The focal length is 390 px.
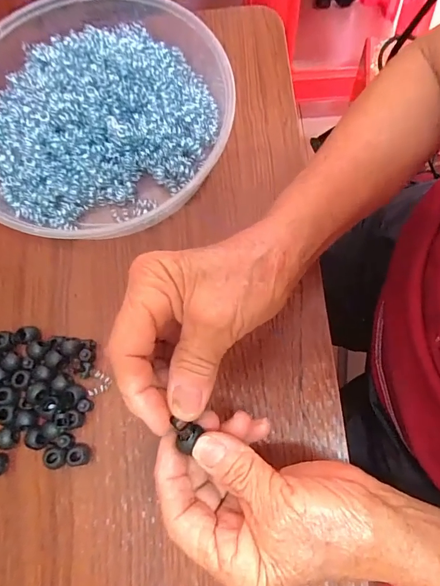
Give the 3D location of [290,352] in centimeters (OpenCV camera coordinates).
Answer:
(5.6, 4.7, 29.6)

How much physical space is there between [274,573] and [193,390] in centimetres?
9.0

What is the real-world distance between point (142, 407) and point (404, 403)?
9.77 inches

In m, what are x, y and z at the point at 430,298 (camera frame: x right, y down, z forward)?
(0.168, 0.005, 0.297)

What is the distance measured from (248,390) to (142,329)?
129 millimetres

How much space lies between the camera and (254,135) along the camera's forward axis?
0.344 m

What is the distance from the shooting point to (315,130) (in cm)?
102.3

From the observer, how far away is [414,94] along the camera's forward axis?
248 millimetres

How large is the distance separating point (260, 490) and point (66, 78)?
324 mm

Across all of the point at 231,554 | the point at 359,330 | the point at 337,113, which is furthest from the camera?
the point at 337,113

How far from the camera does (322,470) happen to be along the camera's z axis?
0.668 feet

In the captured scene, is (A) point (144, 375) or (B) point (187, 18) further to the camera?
(B) point (187, 18)

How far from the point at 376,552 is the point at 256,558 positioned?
5.5 centimetres

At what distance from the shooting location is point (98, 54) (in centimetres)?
31.9

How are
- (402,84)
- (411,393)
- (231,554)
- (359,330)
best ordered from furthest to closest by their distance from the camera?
(359,330)
(411,393)
(402,84)
(231,554)

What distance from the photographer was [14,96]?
359 millimetres

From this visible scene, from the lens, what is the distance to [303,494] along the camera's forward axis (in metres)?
0.175

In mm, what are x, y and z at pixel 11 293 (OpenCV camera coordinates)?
(-165, 2, 329)

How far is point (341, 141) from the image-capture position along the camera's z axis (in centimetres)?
24.7

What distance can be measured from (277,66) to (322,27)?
102.3 cm

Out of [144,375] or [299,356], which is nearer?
[144,375]

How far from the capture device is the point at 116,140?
325 mm

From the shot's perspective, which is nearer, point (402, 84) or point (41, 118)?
point (402, 84)
